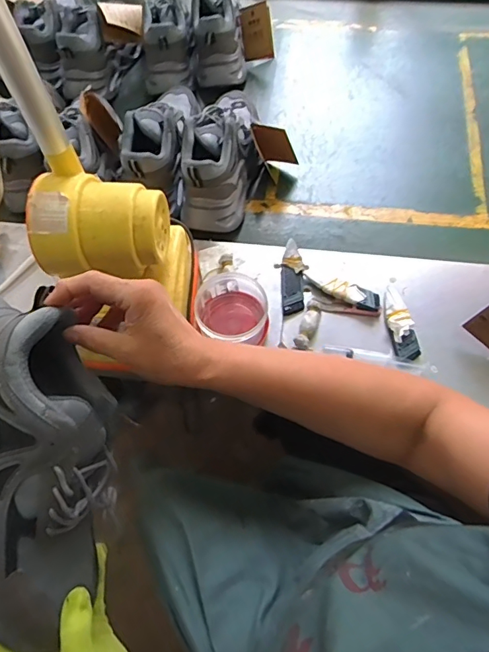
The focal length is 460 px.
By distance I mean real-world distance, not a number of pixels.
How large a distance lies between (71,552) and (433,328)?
0.534 meters

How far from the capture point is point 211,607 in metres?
0.595

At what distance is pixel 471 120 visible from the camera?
90.4 cm

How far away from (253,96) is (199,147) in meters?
0.324

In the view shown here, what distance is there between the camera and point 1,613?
1.225 feet

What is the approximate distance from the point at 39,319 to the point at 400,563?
1.081 ft

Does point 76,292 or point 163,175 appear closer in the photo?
point 76,292

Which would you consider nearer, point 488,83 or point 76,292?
point 76,292

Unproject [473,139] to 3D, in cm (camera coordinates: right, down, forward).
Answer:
(43.6, -35.4, 87.5)

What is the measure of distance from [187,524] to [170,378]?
37.2 centimetres

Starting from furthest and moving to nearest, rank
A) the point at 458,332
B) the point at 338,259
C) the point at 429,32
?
the point at 429,32, the point at 338,259, the point at 458,332

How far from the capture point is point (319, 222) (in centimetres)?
80.8

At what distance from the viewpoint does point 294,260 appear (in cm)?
72.2

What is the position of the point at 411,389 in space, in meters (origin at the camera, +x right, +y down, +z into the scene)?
(0.149, 0.057, 0.411)

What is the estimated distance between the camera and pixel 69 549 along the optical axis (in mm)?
401

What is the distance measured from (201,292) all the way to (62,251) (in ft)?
0.678

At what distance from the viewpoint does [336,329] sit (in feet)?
2.195

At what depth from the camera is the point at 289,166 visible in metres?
0.878

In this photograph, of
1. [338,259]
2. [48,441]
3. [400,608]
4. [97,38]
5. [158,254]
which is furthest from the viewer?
[97,38]

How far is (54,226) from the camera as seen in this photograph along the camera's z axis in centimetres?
53.5

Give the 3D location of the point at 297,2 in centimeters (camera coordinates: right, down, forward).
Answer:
(12.6, -77.2, 109.9)

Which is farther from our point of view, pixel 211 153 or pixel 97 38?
pixel 97 38

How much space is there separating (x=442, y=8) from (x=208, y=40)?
0.631 m
